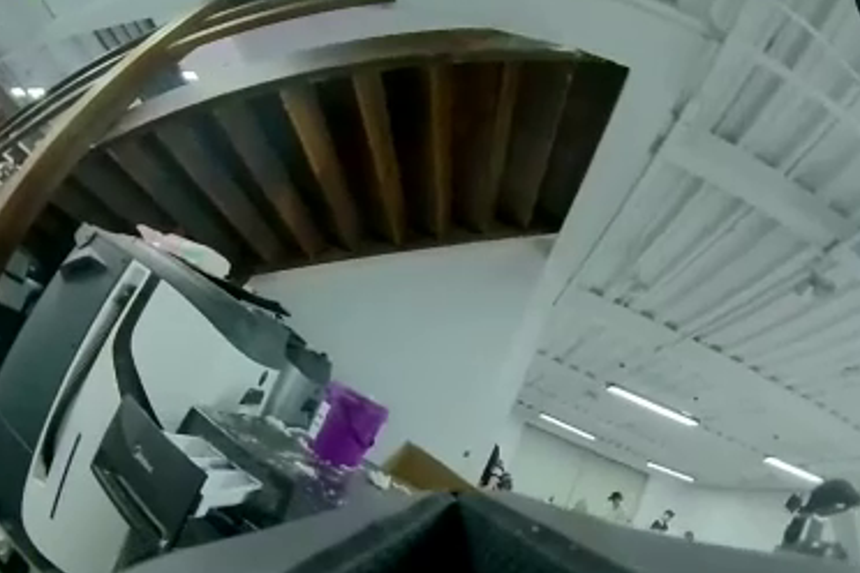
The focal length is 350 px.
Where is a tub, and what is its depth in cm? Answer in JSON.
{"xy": [350, 421], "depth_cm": 73.5}
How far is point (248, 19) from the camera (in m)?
1.078
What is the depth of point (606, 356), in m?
3.731
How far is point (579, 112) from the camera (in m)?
1.452
